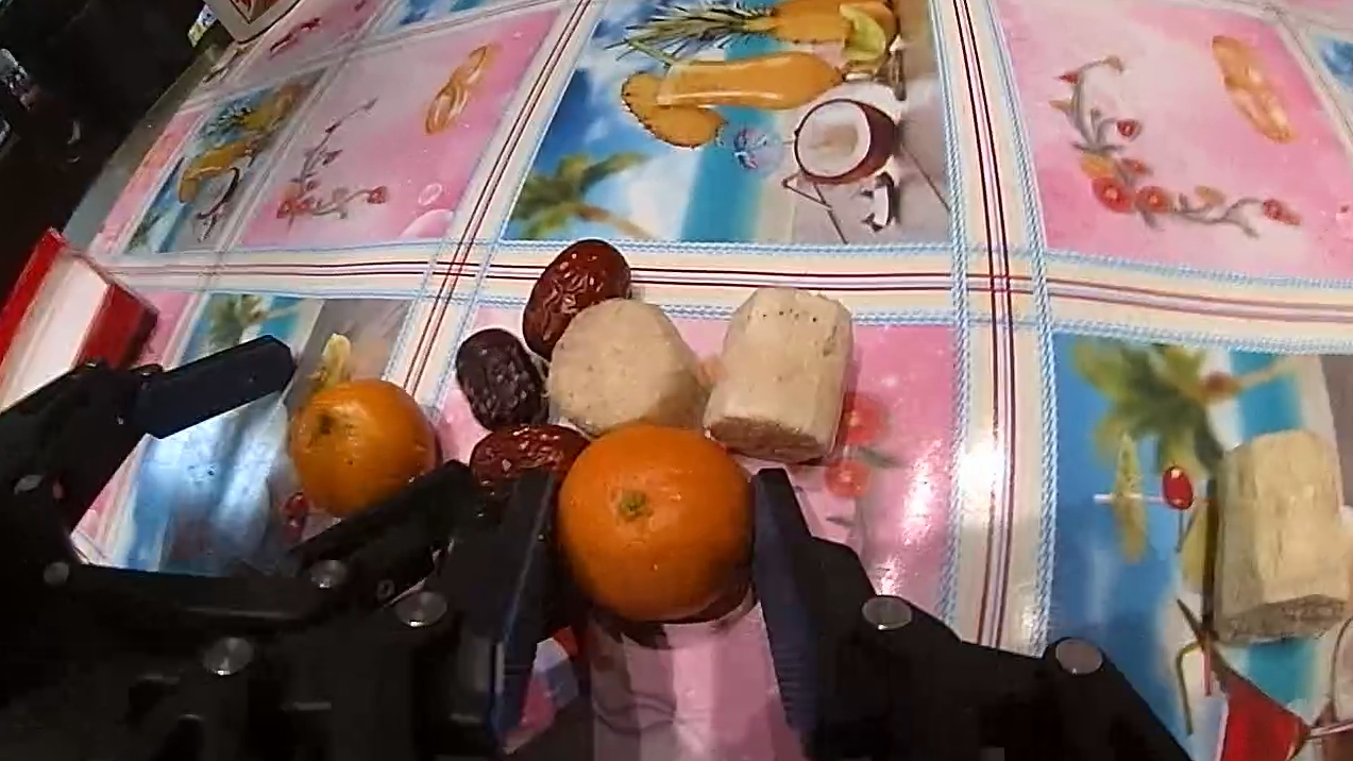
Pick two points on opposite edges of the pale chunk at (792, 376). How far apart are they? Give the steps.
True span ≈ 2.4 cm
Opposite edges: (721, 359), (844, 390)
Span in pixels = √((844 - 721)² + (390 - 359)²) = 127 px
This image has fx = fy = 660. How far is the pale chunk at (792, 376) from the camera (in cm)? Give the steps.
Depth = focal length · true span / span in pixels = 660 · 2.4 / 127 = 12.5 cm
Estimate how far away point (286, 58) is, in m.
0.348
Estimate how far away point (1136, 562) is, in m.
0.096
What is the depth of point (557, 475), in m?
0.118
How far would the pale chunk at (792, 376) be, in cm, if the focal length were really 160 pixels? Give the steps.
Depth = focal length · true span / span in pixels = 160 · 2.4 / 127 = 3.0 cm
